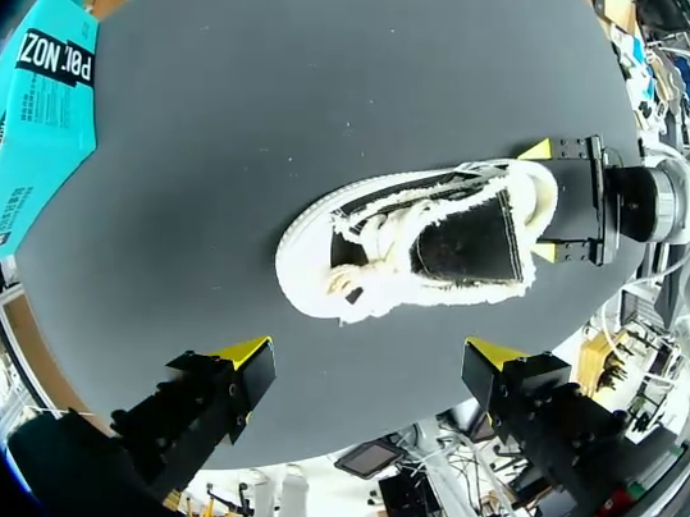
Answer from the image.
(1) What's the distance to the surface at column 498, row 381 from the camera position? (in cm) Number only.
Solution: 7.2
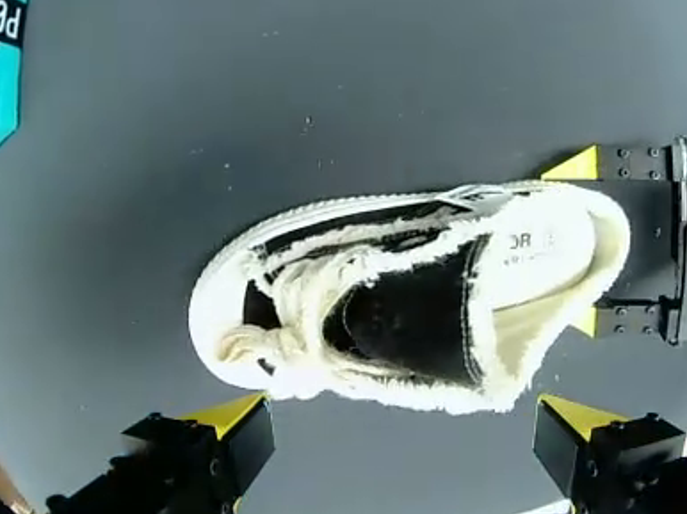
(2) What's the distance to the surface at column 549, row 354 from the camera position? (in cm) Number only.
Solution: 23.6
